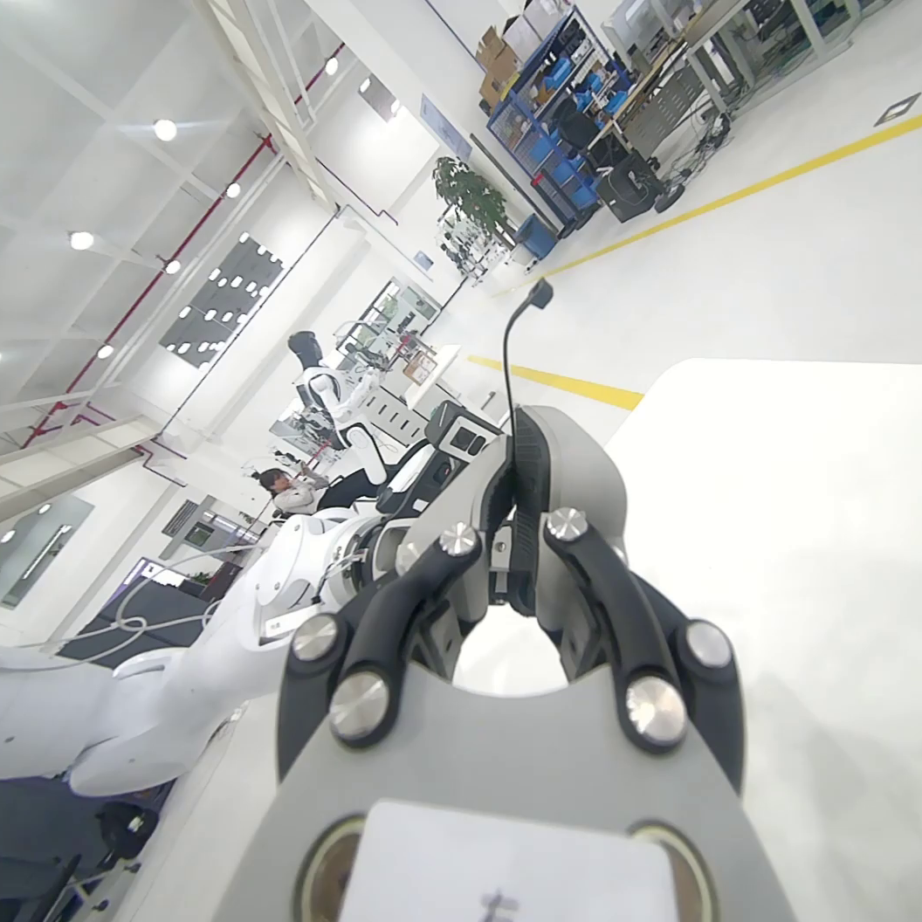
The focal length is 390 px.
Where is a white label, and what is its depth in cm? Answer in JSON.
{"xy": [425, 863], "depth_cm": 4.3}
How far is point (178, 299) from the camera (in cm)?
592.0
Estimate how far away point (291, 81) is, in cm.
521.1
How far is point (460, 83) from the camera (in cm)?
419.7
